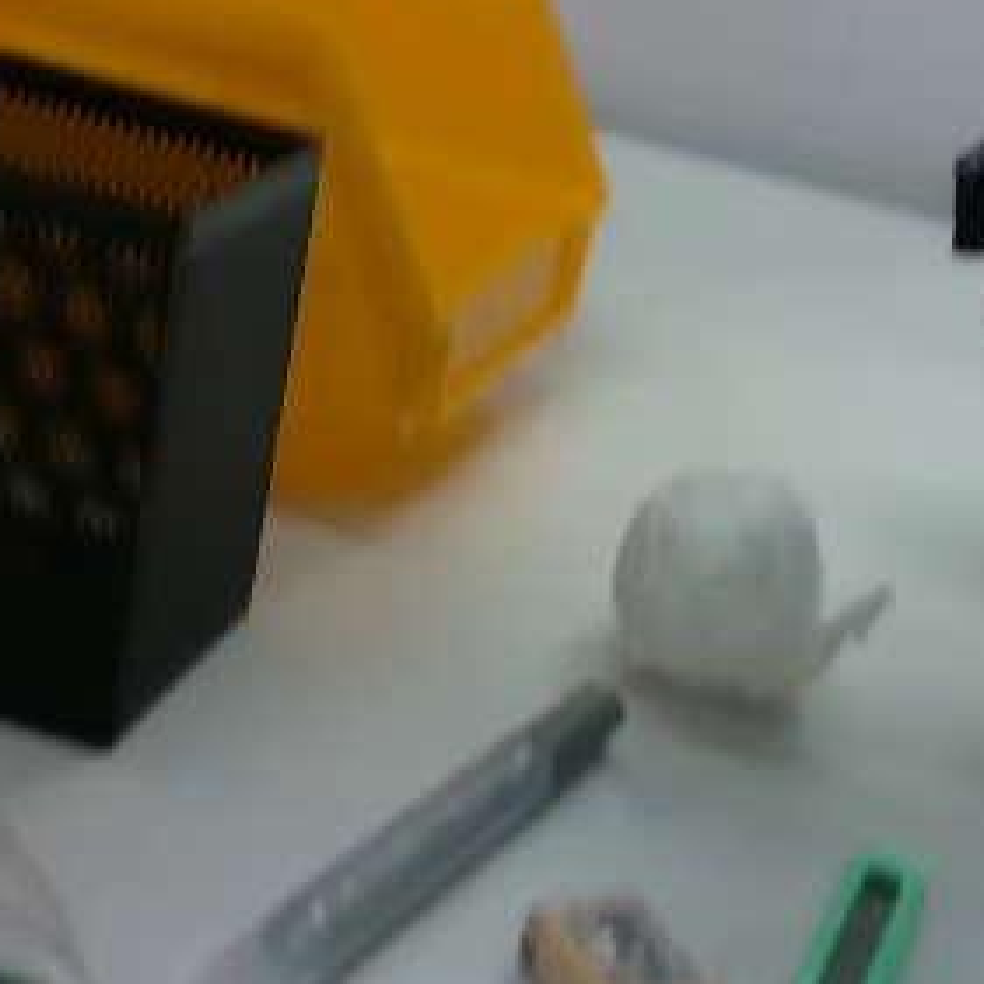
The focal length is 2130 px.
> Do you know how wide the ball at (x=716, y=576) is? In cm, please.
5.3 cm
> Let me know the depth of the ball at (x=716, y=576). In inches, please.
17.5 in
